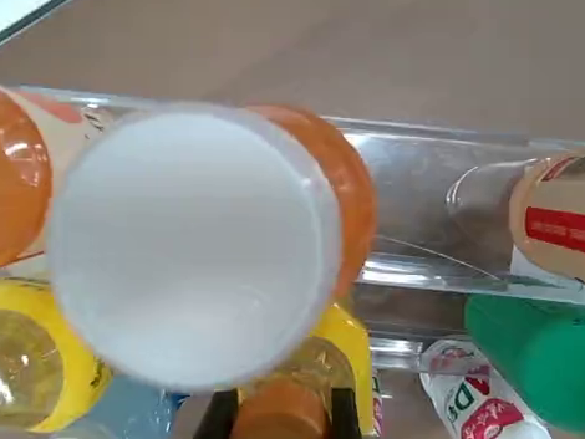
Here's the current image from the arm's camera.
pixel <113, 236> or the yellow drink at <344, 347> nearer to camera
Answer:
Pixel <113, 236>.
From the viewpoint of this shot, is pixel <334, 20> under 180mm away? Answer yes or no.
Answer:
No.
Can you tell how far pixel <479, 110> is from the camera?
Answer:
423mm.
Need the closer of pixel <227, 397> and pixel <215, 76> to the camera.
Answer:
Pixel <227, 397>.
